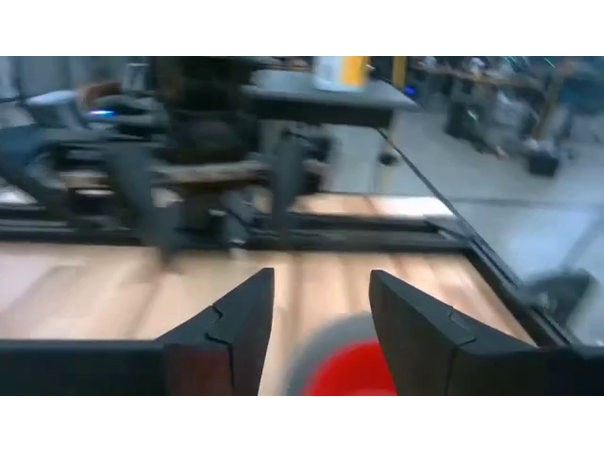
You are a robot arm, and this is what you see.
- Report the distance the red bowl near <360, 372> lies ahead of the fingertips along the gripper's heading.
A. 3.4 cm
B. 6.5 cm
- B.
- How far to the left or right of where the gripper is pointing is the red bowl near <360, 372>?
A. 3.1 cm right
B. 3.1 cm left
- A.
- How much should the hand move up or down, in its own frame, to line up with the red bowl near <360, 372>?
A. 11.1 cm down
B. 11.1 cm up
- A.
